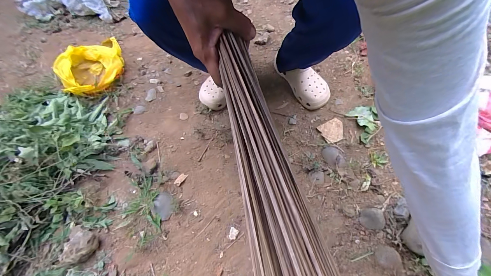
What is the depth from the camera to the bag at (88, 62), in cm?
72.0
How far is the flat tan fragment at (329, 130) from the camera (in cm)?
63.2
